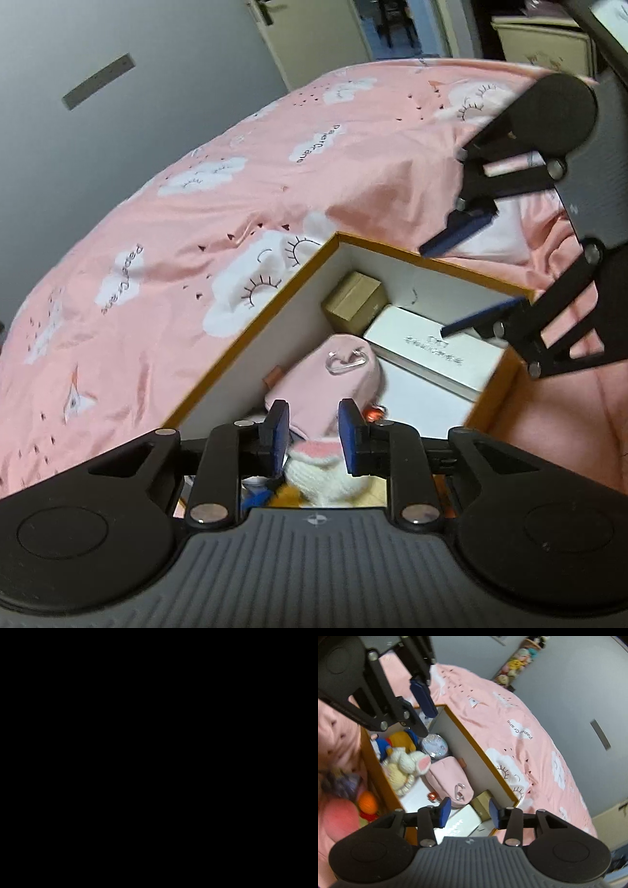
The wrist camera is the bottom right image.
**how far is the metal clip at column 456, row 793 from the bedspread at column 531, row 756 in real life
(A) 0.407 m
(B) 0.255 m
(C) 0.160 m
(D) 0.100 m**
(A)

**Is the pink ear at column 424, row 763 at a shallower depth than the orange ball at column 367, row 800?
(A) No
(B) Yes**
(A)

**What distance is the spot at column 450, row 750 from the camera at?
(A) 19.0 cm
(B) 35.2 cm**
(B)

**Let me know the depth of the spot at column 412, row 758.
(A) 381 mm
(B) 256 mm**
(B)

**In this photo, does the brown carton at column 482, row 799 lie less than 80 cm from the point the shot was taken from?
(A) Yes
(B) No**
(A)

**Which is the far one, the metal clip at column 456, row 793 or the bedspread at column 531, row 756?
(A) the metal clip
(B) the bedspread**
(B)

